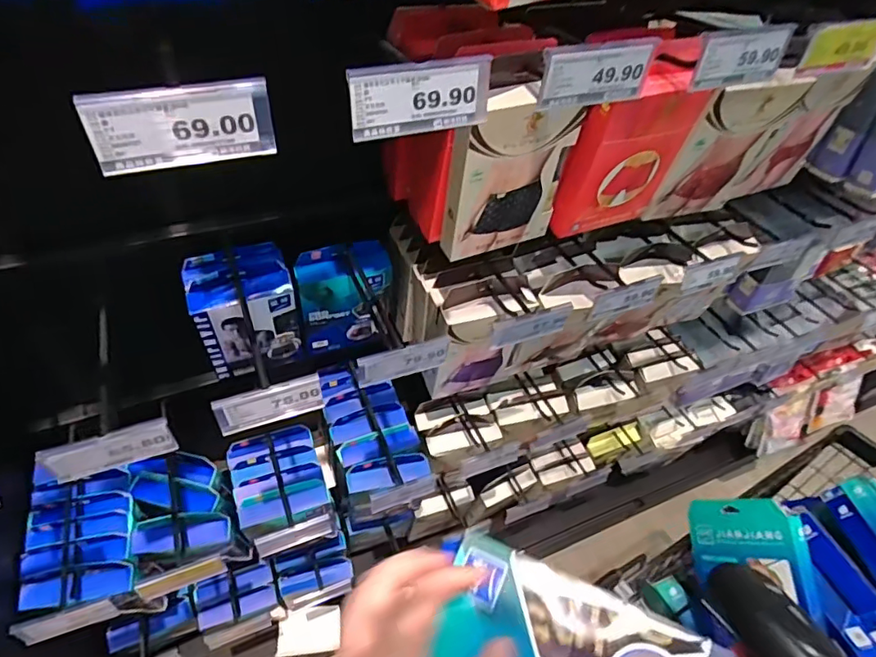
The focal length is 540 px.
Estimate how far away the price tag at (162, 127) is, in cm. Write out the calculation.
Endpoints: (87, 136), (272, 118)
Actual span: about 11.1 cm
Span in the image = sqrt((272 - 87)^2 + (136 - 118)^2) = 186 px
Distance from the camera = focal length * actual span / span in the image = 540 * 11.1 / 186 = 32.2 cm
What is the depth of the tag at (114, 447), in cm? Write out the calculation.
Endpoints: (34, 474), (173, 434)
Actual span: about 12.9 cm
Span in the image = sqrt((173 - 34)^2 + (474 - 434)^2) = 145 px
Distance from the camera = focal length * actual span / span in the image = 540 * 12.9 / 145 = 48.0 cm
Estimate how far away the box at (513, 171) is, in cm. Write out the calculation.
Endpoints: (534, 81), (475, 256)
Actual span: about 19.7 cm
Span in the image = sqrt((534 - 475)^2 + (256 - 81)^2) = 185 px
Distance from the camera = focal length * actual span / span in the image = 540 * 19.7 / 185 = 57.5 cm
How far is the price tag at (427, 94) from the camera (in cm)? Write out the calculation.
Endpoints: (350, 104), (489, 88)
Actual span: about 9.7 cm
Span in the image = sqrt((489 - 350)^2 + (104 - 88)^2) = 140 px
Distance from the camera = focal length * actual span / span in the image = 540 * 9.7 / 140 = 37.4 cm
